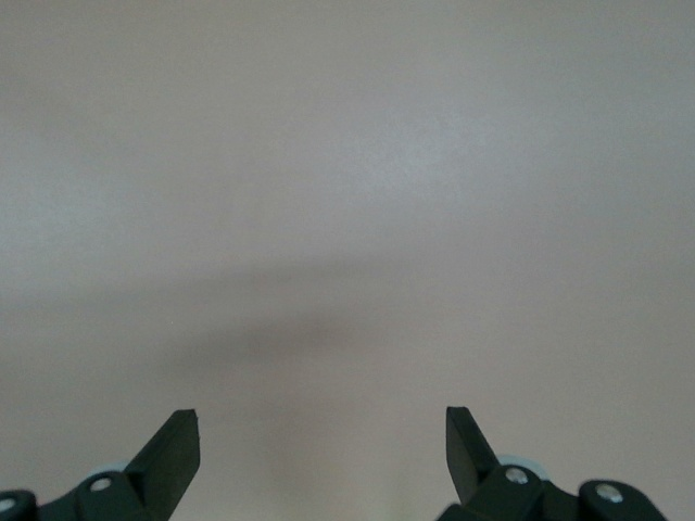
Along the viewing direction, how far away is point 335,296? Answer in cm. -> 62.3 cm
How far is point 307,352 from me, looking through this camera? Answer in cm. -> 63.6 cm
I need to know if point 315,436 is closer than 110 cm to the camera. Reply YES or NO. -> YES
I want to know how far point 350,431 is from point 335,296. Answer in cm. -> 21.5 cm
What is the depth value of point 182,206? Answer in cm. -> 61.1 cm
